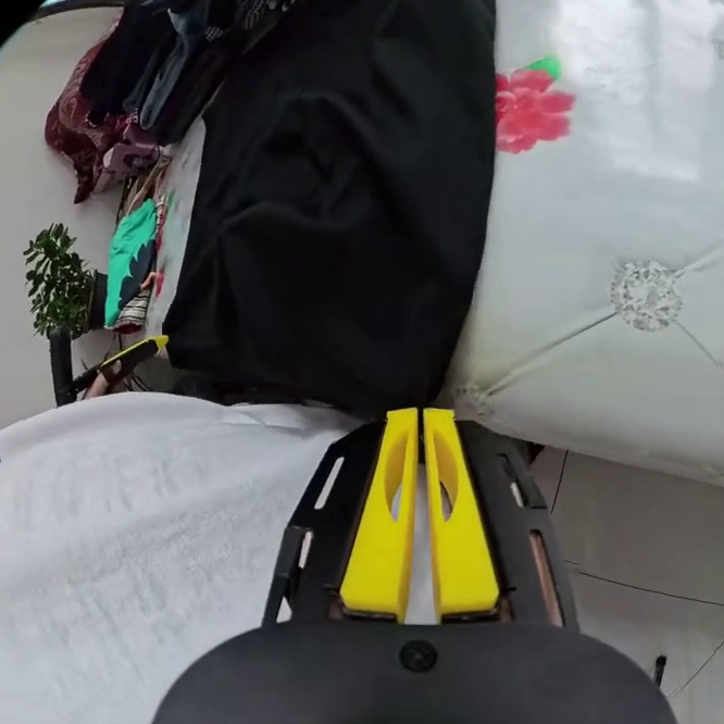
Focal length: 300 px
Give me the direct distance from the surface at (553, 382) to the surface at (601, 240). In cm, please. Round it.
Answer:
Approximately 7cm.
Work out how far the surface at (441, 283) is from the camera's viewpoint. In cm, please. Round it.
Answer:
Approximately 17cm.
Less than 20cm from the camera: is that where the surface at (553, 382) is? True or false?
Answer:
True.
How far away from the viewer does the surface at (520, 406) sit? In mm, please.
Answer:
Approximately 148mm.
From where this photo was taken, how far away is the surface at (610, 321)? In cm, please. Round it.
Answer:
Approximately 11cm.
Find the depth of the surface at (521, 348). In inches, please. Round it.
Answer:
Approximately 6in.
